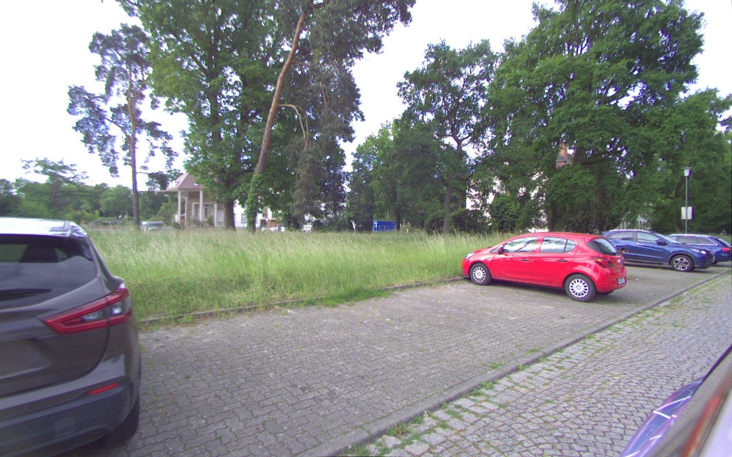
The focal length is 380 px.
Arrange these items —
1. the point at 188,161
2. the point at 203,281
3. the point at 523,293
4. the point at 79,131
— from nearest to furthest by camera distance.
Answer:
the point at 203,281 < the point at 523,293 < the point at 188,161 < the point at 79,131

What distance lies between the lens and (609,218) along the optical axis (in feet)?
164

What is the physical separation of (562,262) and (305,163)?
17.9 meters

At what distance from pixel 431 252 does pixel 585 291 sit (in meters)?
4.67

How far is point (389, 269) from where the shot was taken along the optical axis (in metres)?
10.0

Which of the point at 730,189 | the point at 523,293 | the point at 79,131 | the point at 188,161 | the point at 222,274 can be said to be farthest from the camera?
the point at 730,189

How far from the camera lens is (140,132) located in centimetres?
4155

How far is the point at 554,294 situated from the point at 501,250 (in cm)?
158

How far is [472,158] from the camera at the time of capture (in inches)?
1266

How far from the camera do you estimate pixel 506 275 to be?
9768mm

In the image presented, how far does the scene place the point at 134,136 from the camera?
39.1 meters

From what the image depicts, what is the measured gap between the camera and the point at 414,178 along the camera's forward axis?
33587mm

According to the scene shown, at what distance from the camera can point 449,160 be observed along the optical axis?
1156 inches

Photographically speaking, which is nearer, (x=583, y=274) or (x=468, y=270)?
(x=583, y=274)

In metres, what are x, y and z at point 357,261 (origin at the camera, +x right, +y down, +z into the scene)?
(-0.08, 0.95, 9.98)

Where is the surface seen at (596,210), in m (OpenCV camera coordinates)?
(31.57, -1.78, 50.75)

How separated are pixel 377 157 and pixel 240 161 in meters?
29.0

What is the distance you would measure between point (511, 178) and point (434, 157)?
6.14 m

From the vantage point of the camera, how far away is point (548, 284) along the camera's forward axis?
365 inches

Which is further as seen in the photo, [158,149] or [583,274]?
[158,149]

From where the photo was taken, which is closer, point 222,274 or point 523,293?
point 222,274

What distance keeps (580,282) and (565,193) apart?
96.0 ft

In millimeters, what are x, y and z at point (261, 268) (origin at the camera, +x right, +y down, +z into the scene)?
(-2131, 910, 8071)
